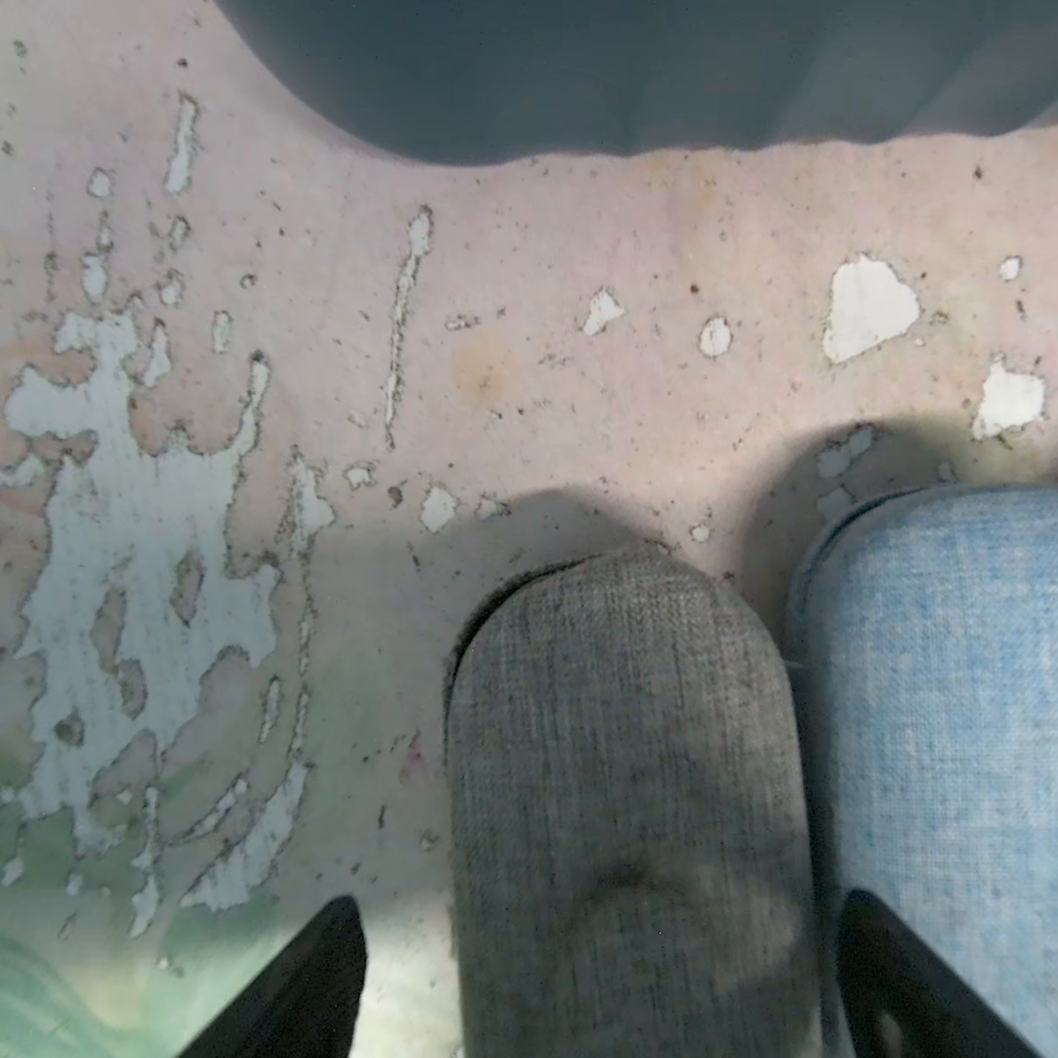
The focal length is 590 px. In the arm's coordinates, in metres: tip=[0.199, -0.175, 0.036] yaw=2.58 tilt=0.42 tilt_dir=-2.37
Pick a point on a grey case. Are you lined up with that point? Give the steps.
Grey case: pixel (624, 778)
Spot straight below the gripper: (601, 898)
Gap right in the picture ≈ 0.003 m
Gap up in the picture ≈ 0.020 m
Picture right, in the arm's axes = (cos(yaw), sin(yaw)) = (cos(2.58), sin(2.58)) = (-0.846, 0.533)
Picture up, in the arm's axes = (-sin(yaw), cos(yaw)) = (-0.533, -0.846)
Move = gap right × picture right + gap up × picture up = 0.003 × (-0.846, 0.533) + 0.020 × (-0.533, -0.846) = (-0.013, -0.015) m
New position = tip + move = (0.199, -0.175) + (-0.013, -0.015) = (0.186, -0.190) m
Distance to move = √((-0.013)² + (-0.015)²) = 0.01985 m
Lined up (within 0.02 m)? 0.01985 < 0.02, so yes
